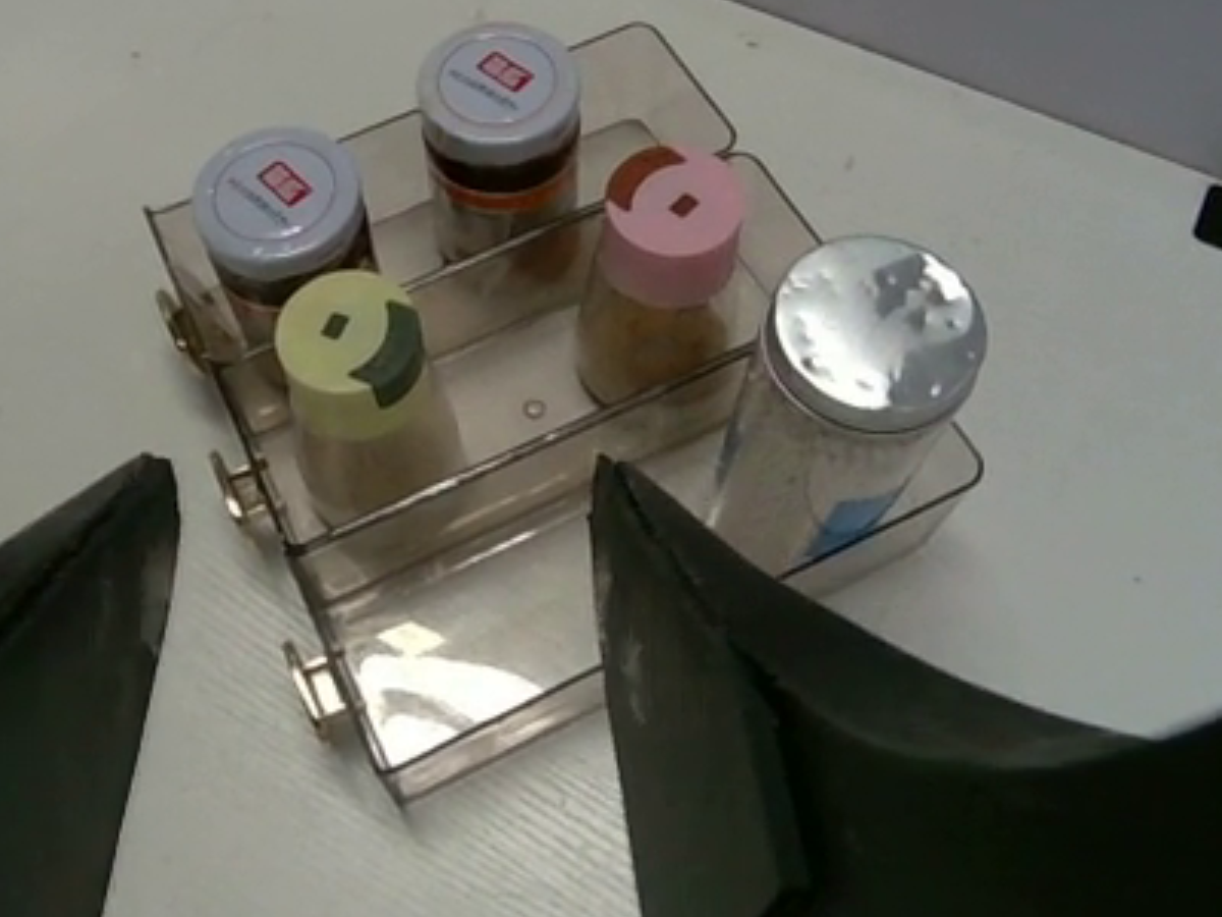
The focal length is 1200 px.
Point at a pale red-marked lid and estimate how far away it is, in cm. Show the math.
Pixel: (673, 200)
Endpoints: (663, 308), (681, 150)
Size in pixels = √((681 − 663)² + (308 − 150)²) = 159 px
Physical size ≈ 5.4 cm
Distance = focal length × physical size / size in pixels = 1200 × 5.4 / 159 = 40.8 cm
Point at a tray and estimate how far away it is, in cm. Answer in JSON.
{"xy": [450, 594], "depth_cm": 45.2}
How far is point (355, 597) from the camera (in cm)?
45.4
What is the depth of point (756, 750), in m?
0.076
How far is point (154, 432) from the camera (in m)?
0.496
